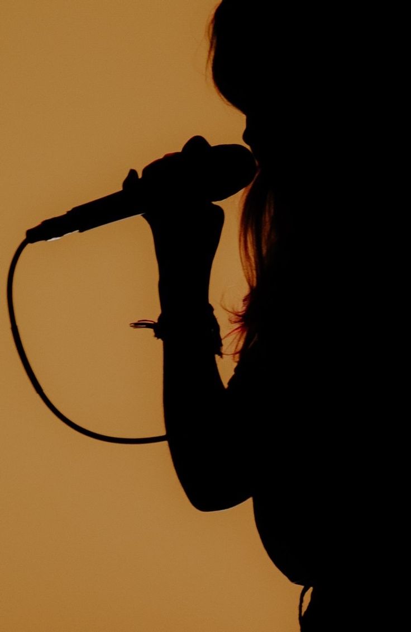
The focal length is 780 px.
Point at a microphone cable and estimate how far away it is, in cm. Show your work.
Pixel: (35, 380)
Endpoints: (7, 280), (107, 441)
Size in the image = √((107 - 7)² + (441 - 280)²) = 190 px
Actual size ≈ 21.2 cm
Distance = focal length · actual size / size in the image = 780 · 21.2 / 190 = 87.0 cm
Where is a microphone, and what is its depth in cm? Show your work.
Pixel: (160, 187)
Endpoints: (25, 236), (251, 155)
Size in the image = √((251 - 25)² + (236 - 155)²) = 240 px
Actual size ≈ 23.2 cm
Distance = focal length · actual size / size in the image = 780 · 23.2 / 240 = 75.4 cm
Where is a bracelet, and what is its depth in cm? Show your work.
Pixel: (176, 322)
Endpoints: (130, 322), (219, 332)
Size in the image = √((219 - 130)² + (332 - 322)²) = 90 px
Actual size ≈ 8.9 cm
Distance = focal length · actual size / size in the image = 780 · 8.9 / 90 = 77.1 cm
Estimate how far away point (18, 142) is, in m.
1.025
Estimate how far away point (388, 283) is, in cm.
69.6
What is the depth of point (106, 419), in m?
1.052
